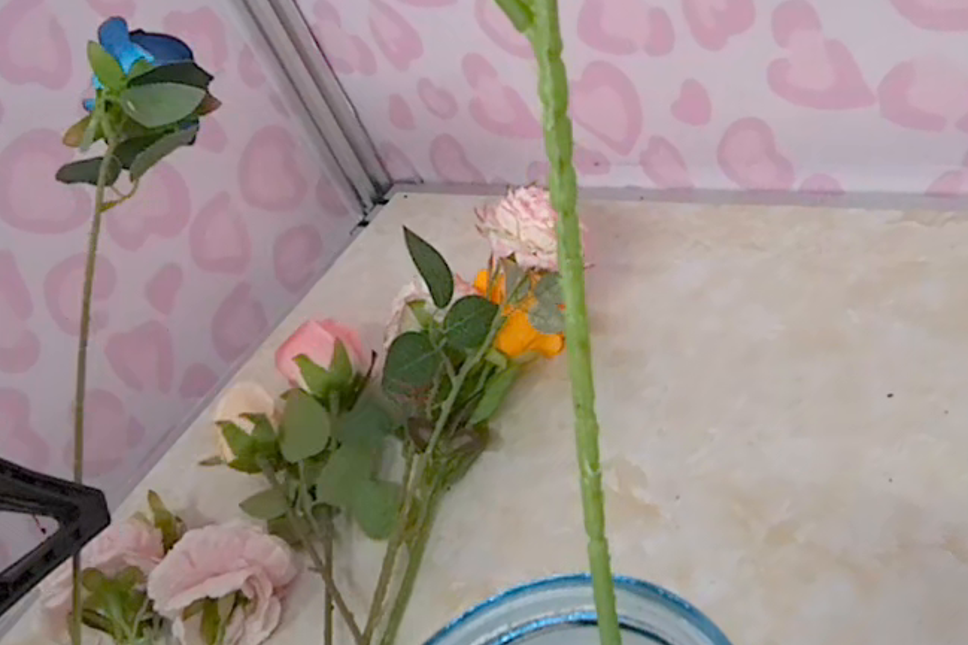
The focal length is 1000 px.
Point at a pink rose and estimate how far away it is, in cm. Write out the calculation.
Position in the image: (227, 562)
Opposite edges: (166, 555), (281, 605)
Size in pixels = √((281 − 166)² + (605 − 555)²) = 125 px
Actual size ≈ 7.1 cm
Depth = focal length × actual size ÷ size in pixels = 1000 × 7.1 ÷ 125 = 56.8 cm
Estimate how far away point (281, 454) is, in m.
0.648
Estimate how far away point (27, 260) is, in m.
0.729
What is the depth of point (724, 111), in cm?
69.9
